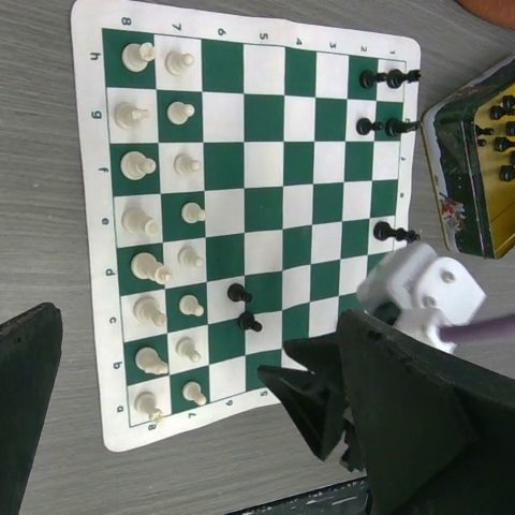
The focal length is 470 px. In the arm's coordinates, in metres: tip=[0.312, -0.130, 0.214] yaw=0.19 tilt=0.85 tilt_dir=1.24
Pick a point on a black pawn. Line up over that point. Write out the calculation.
Black pawn: at (238, 295)
Where the gripper would land: (60, 245)
Error right in the picture ≈ 0.143 m
Error up in the picture ≈ -0.051 m
Picture right, in the arm's axes = (cos(yaw), sin(yaw)) = (cos(0.19), sin(0.19)) = (0.982, 0.189)
Picture up, in the arm's axes = (-sin(yaw), cos(yaw)) = (-0.189, 0.982)
Move = error right · picture right + error up · picture up = 0.143 · (0.982, 0.189) + (-0.051) · (-0.189, 0.982) = (0.150, -0.023) m
Target = tip + move = (0.312, -0.130) + (0.150, -0.023) = (0.462, -0.153) m
Length of the move = √(0.150² + (-0.023)²) = 0.152 m
Lined up before moving (within 0.02 m)? 0.152 ≥ 0.02, so no
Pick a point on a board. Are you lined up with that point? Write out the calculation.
Board: at (295, 187)
Where the gripper would land: (60, 245)
Error right in the picture ≈ 0.201 m
Error up in the picture ≈ 0.040 m
Picture right, in the arm's axes = (cos(yaw), sin(yaw)) = (cos(0.19), sin(0.19)) = (0.982, 0.189)
Picture up, in the arm's axes = (-sin(yaw), cos(yaw)) = (-0.189, 0.982)
Move = error right · picture right + error up · picture up = 0.201 · (0.982, 0.189) + 0.040 · (-0.189, 0.982) = (0.190, 0.077) m
Target = tip + move = (0.312, -0.130) + (0.190, 0.077) = (0.502, -0.053) m
Length of the move = √(0.190² + 0.077²) = 0.205 m
Lined up (within 0.02 m)? 0.205 ≥ 0.02, so no
